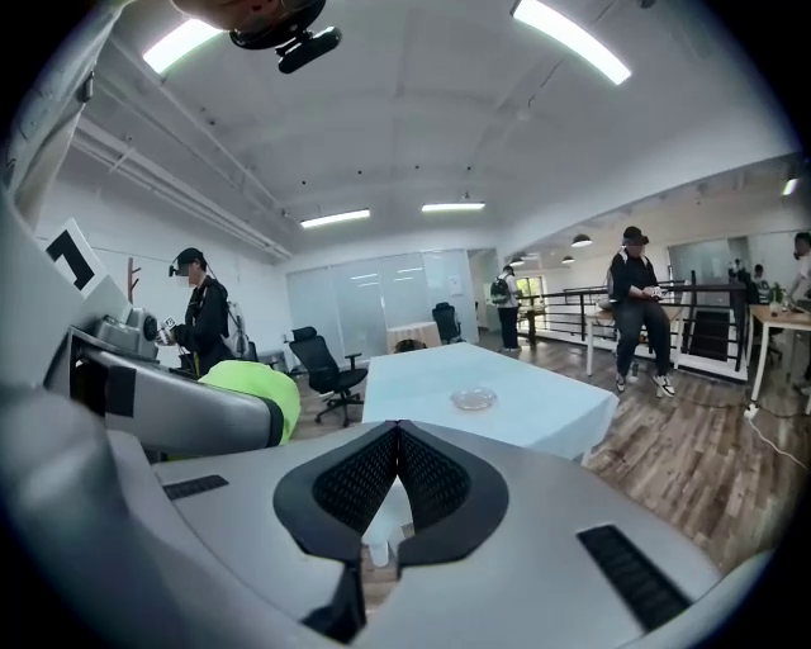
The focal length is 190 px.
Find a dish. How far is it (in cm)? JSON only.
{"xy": [474, 398], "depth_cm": 61.1}
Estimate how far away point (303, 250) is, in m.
3.794
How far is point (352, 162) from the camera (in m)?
2.553
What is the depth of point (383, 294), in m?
4.054
